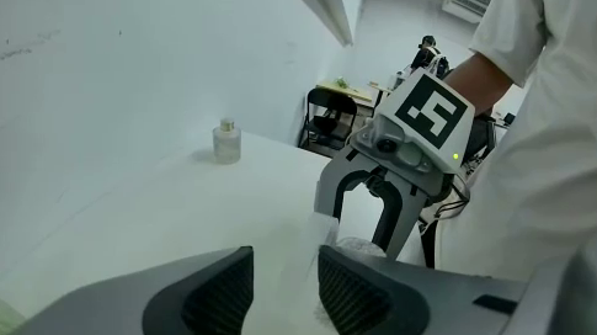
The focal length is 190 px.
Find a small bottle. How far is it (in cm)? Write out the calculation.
Position in the image: (228, 139)
Edges: (227, 118), (227, 163)
Size in pixels = 163 - 118 = 45 px
True size ~ 10.3 cm
Distance = focal length * true size / size in pixels = 190 * 10.3 / 45 = 43.5 cm
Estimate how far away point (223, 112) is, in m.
0.587
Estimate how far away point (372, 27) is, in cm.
316.6
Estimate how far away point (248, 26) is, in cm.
55.1
